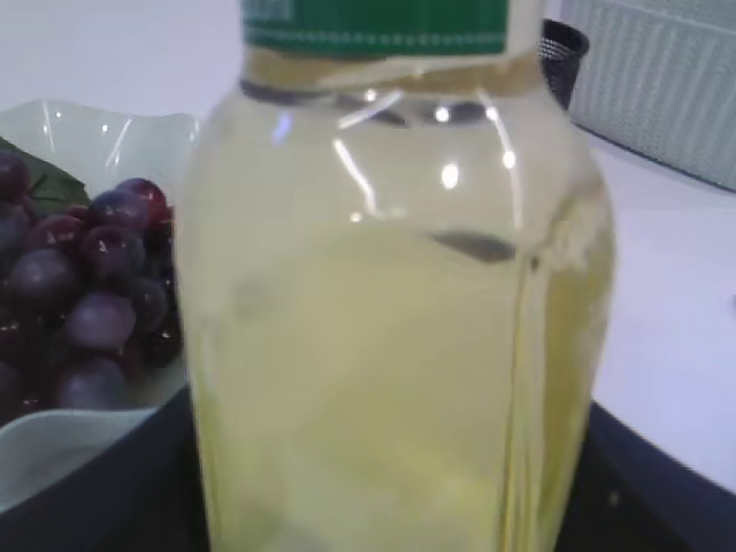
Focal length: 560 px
Checking: how far is the spot at pixel (109, 185) from the grapes at (79, 299)?
12.0 cm.

The spot at pixel (730, 169) vs the spot at pixel (51, 397): is the first one nearer the camera? Answer yes or no.
No.

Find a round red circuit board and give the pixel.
Not found.

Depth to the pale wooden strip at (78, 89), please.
No pale wooden strip visible.

